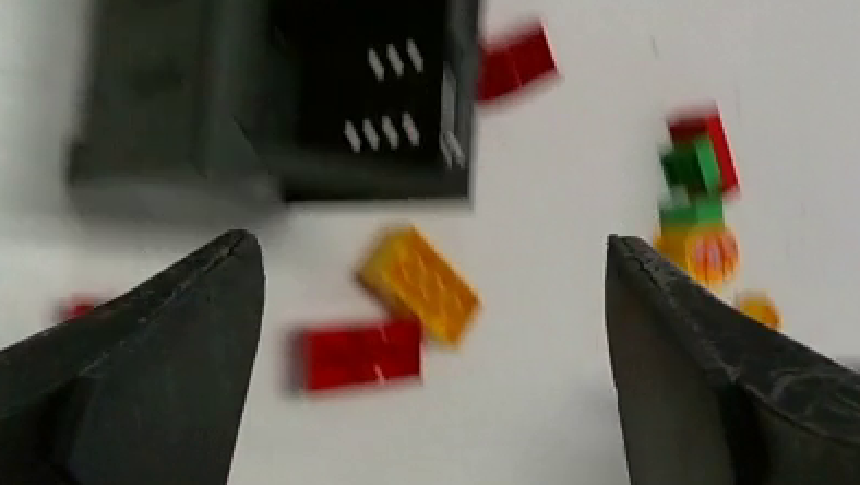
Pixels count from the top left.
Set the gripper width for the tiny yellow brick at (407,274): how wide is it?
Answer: 3.6 cm.
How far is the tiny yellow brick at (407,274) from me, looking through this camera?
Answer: 42.8 cm.
